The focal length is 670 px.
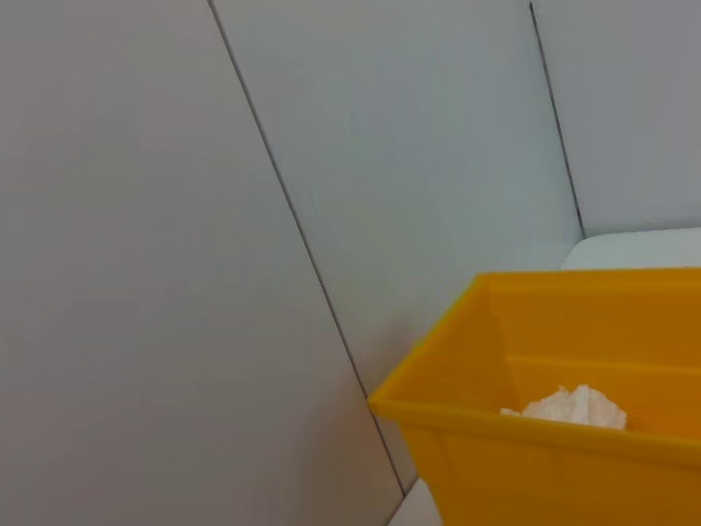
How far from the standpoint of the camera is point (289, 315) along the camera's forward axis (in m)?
0.36

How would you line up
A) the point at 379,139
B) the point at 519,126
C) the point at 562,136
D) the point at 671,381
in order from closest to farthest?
the point at 671,381 → the point at 379,139 → the point at 519,126 → the point at 562,136

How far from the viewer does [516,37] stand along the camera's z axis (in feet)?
2.01

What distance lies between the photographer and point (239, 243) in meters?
0.34

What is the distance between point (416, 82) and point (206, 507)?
1.033 feet

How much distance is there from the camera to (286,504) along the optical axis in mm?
349

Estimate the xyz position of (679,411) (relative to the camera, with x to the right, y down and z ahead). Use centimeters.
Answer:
(18.6, 8.1, 37.2)

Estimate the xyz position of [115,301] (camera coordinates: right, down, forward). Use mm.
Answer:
(-95, 15, 280)

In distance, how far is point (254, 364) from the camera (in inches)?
13.29

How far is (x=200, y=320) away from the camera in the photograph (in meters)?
0.31

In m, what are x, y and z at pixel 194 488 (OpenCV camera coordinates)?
(-0.067, 0.101, 0.304)

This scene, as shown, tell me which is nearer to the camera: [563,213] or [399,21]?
[399,21]

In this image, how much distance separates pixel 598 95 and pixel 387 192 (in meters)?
0.32

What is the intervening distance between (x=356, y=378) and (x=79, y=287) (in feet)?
0.61

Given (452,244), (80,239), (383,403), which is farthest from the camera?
(452,244)

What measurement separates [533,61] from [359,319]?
367 mm

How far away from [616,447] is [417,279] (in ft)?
0.71

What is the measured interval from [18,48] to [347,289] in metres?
0.21

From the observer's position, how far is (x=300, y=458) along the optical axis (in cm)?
35.9

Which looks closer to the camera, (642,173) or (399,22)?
(399,22)

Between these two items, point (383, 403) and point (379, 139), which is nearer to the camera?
point (383, 403)

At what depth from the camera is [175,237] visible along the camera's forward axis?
0.31 meters

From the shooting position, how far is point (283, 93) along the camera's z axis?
36.8cm
